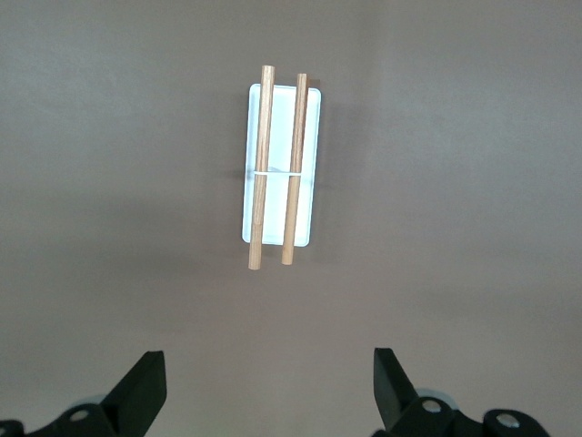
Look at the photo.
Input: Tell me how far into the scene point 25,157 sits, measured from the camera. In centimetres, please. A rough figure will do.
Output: About 53 cm.
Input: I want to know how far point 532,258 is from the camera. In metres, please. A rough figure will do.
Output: Somewhere near 0.57 m.
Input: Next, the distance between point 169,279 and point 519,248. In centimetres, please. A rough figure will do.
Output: Best guess: 57 cm.
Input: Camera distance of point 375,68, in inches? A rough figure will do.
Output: 20 in, roughly.
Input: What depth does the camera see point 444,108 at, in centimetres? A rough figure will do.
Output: I'd estimate 53 cm.
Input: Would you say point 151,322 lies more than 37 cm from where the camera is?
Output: yes
